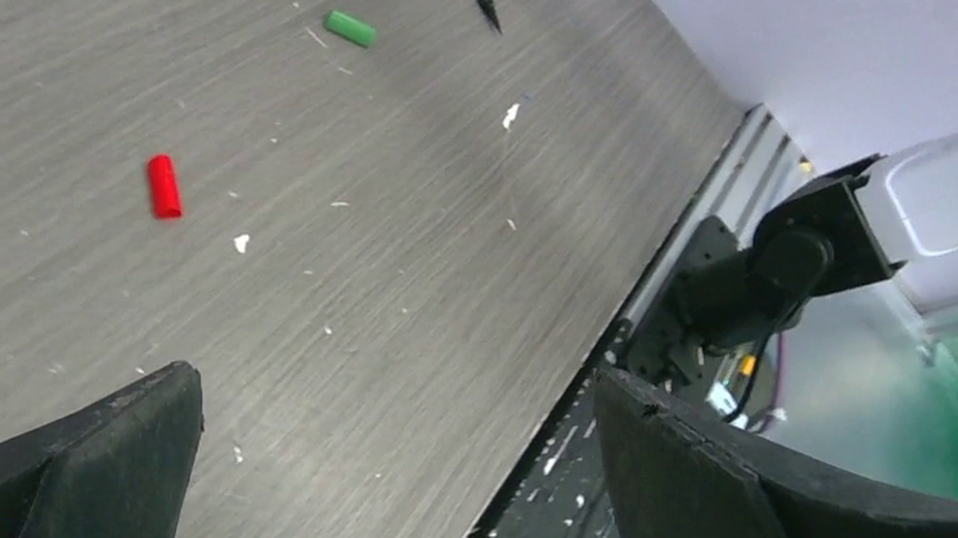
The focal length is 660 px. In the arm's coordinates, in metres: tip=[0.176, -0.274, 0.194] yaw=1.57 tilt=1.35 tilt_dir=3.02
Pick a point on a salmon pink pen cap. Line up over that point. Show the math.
Salmon pink pen cap: at (166, 201)
Going straight down, the gripper lands at: (208, 495)
Gap right in the image ≈ -0.040 m
Gap up in the image ≈ 0.132 m
Image right, in the arm's axes = (cos(yaw), sin(yaw)) = (cos(1.57), sin(1.57)) = (0.001, 1.000)
Image up, in the arm's axes = (-sin(yaw), cos(yaw)) = (-1.000, 0.001)
Move = gap right * image right + gap up * image up = -0.040 * (0.001, 1.000) + 0.132 * (-1.000, 0.001) = (-0.132, -0.040) m
Goal = tip + move = (0.176, -0.274) + (-0.132, -0.040) = (0.044, -0.314) m
Length of the move = sqrt((-0.132)^2 + (-0.040)^2) = 0.138 m
Lined up before moving (within 0.02 m)? 0.138 >= 0.02, so no
